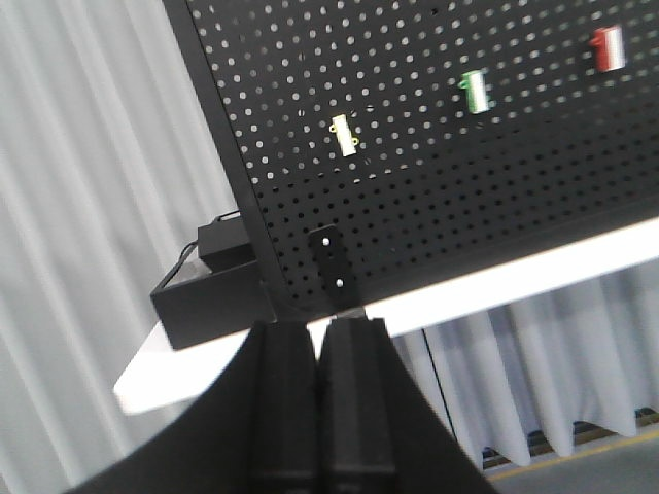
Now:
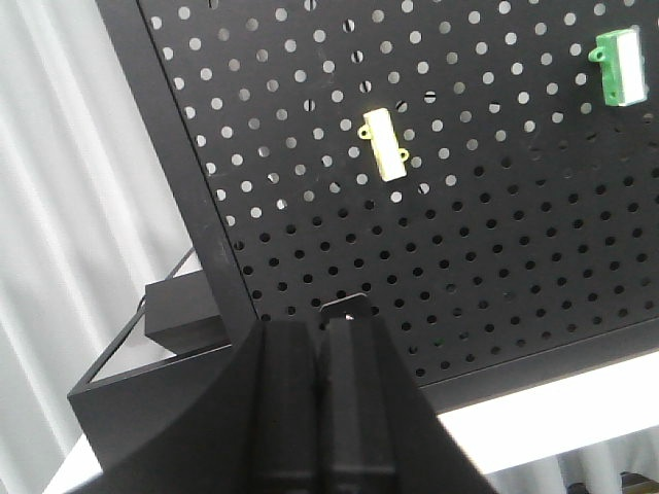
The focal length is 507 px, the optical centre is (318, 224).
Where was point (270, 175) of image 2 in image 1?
[278, 153]
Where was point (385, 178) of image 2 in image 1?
[344, 154]
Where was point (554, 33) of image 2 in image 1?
[439, 72]
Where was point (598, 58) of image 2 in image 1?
[463, 86]
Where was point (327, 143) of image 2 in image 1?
[312, 134]
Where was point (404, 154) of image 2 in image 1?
[355, 141]
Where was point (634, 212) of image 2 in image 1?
[492, 175]
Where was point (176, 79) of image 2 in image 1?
[226, 98]
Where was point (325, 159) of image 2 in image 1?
[311, 143]
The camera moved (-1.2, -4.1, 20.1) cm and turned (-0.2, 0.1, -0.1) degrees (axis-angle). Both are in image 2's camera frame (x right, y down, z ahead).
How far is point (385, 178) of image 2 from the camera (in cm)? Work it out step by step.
In image 1: (344, 154)
Lens distortion: small
Corrected for the turn = (344, 154) rotated by (0.2, -0.1, 0.1) degrees = (343, 152)
Parallax in x = 343 - 385 = -42 px
Pixels from centre = 343 - 318 = 25 px
Depth = (focal length · move right - pixels from centre · move ahead) / parallax = (507 · (-1.2) - 25 · 20.1) / (-42) = (-608.4 - 502.5) / (-42) = -1110.9 / (-42) = 26.5 cm
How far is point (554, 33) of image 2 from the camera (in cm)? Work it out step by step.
In image 1: (439, 72)
Lens distortion: small
Corrected for the turn = (439, 72) rotated by (0.2, -0.1, 0.1) degrees = (438, 70)
Parallax in x = 438 - 554 = -116 px
Pixels from centre = 438 - 318 = 120 px
Depth = (focal length · move right - pixels from centre · move ahead) / parallax = (507 · (-1.2) - 120 · 20.1) / (-116) = (-608.4 - 2412) / (-116) = -3020.4 / (-116) = 26.0 cm
